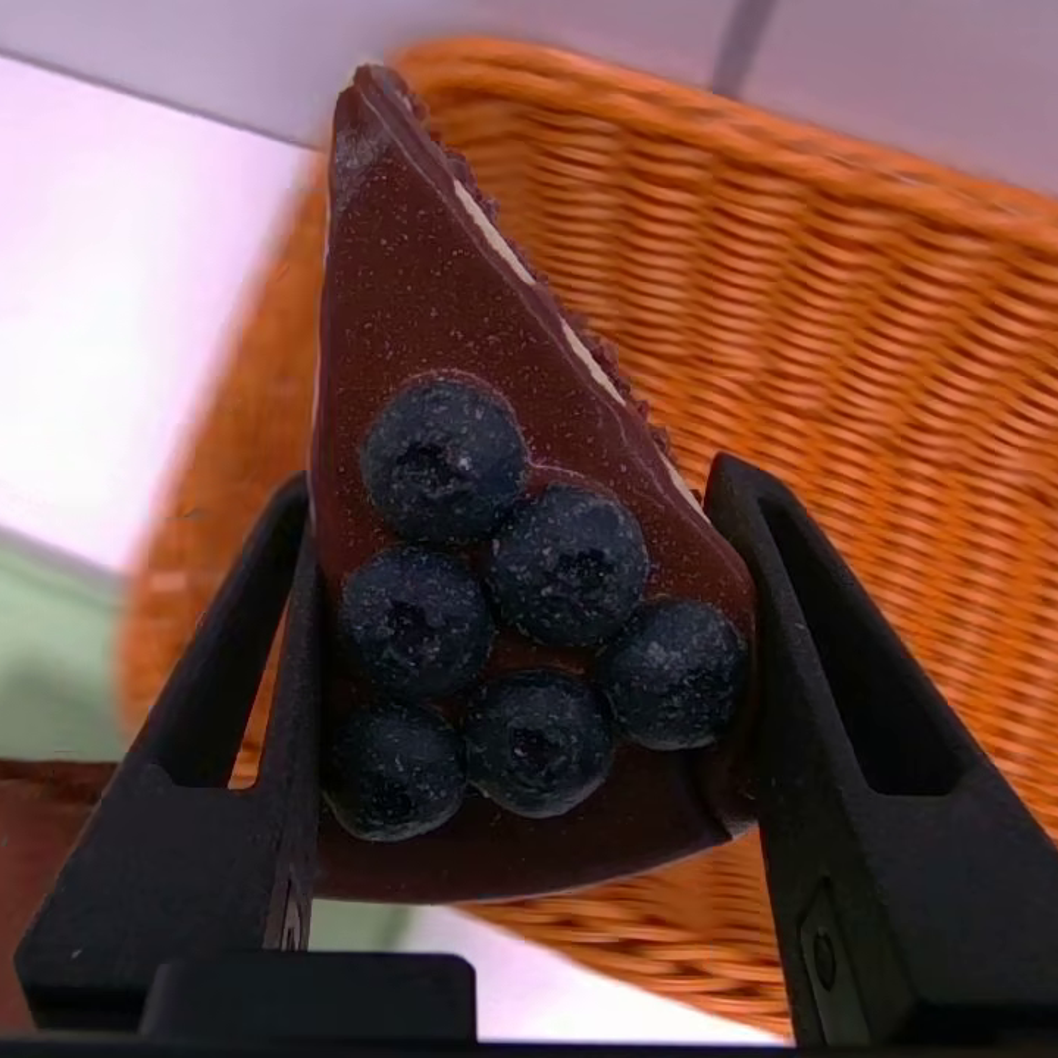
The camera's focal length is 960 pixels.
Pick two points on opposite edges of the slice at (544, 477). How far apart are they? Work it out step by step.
Actual size ≈ 4.4 cm
Opposite edges: (310, 485), (676, 473)
Apparent size = √((676 − 310)² + (485 − 473)²) = 366 px
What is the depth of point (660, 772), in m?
0.11
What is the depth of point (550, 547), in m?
0.10
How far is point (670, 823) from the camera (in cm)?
11.6
